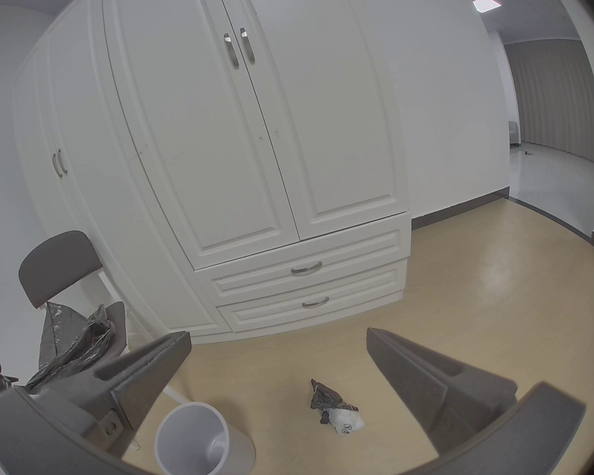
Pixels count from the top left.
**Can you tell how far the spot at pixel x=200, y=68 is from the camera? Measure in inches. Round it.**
15 inches

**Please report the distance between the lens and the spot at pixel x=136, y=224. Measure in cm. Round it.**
53 centimetres

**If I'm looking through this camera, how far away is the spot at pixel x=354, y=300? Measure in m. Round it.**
0.78 metres

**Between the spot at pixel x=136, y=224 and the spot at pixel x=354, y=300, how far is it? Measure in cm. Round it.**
89 centimetres

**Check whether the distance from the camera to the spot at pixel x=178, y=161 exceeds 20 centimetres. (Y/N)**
Y

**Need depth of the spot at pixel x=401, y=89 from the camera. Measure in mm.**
903 millimetres

